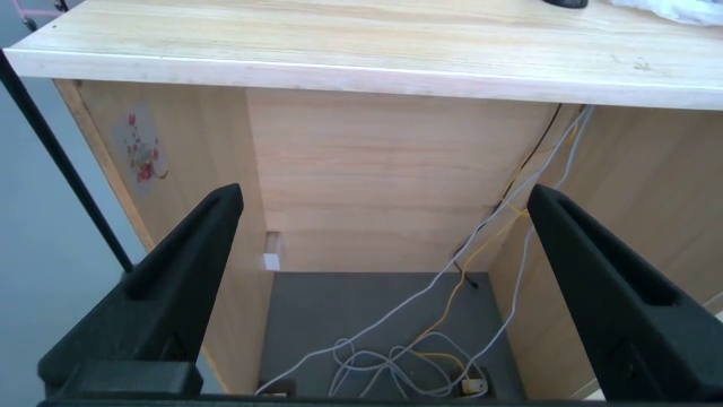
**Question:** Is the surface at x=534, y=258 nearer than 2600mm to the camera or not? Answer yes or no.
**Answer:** Yes.

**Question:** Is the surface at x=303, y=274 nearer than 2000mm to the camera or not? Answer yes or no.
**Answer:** Yes.

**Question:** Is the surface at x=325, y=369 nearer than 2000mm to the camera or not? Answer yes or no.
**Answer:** Yes.

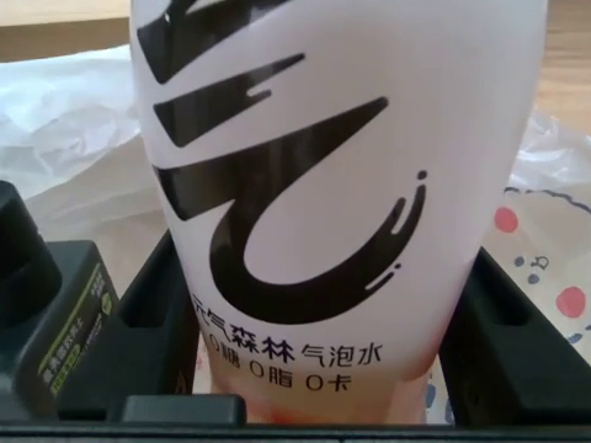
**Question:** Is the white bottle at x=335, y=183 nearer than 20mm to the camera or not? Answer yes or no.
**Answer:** No.

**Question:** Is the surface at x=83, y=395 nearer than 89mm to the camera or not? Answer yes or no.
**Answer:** Yes.

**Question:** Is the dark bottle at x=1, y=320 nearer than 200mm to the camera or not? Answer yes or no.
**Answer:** Yes.

